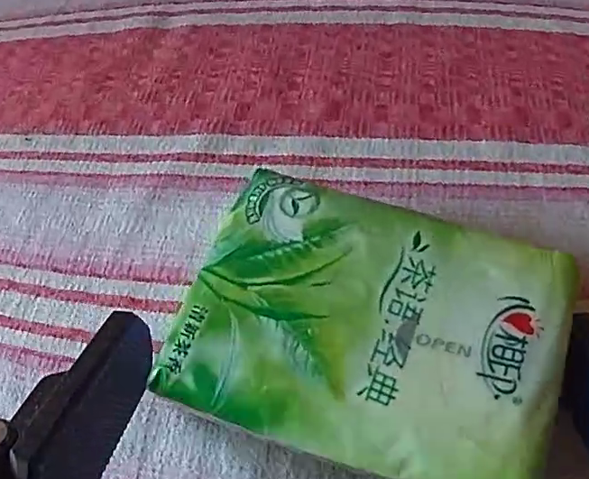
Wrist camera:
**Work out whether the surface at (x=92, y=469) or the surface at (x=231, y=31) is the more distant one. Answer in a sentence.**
Comparing how far the surface at (x=92, y=469) and the surface at (x=231, y=31) are from the camera, the farther is the surface at (x=231, y=31).

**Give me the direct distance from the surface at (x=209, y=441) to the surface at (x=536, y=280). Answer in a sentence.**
The distance from the surface at (x=209, y=441) to the surface at (x=536, y=280) is 7.4 cm.

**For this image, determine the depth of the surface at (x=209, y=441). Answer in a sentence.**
The surface at (x=209, y=441) appears at a camera distance of 11.4 cm.

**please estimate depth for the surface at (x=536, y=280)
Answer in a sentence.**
From the lens, the surface at (x=536, y=280) is about 9.3 cm away.

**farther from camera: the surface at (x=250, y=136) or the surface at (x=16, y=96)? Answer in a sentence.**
Of the surface at (x=250, y=136) and the surface at (x=16, y=96), the camera is farther from the surface at (x=16, y=96).

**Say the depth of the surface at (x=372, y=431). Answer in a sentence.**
The depth at the surface at (x=372, y=431) is 8.9 cm.

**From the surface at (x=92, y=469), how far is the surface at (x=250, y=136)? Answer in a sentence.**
As the crow flies, the surface at (x=92, y=469) to the surface at (x=250, y=136) is 10.0 cm.

